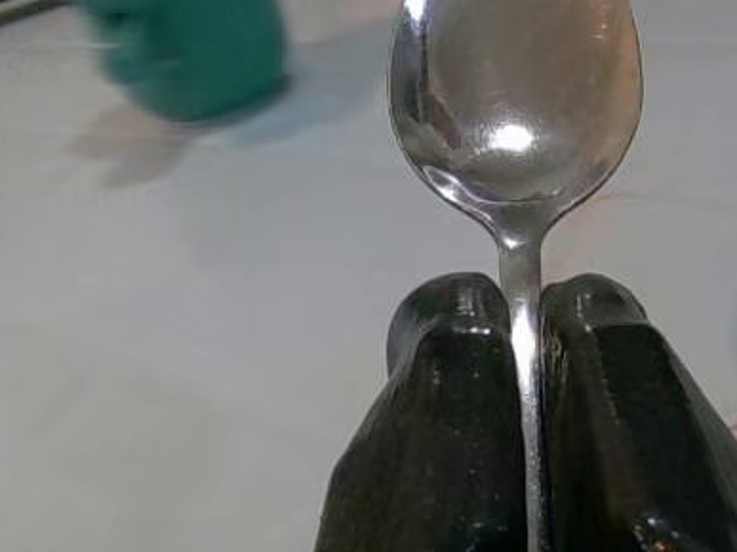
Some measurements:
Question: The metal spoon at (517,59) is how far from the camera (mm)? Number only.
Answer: 117

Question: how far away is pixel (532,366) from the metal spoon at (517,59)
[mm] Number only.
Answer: 50

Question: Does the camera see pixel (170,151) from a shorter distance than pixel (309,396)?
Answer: No

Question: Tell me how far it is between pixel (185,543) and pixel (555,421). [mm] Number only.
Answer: 106

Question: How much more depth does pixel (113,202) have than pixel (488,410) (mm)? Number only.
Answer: 236

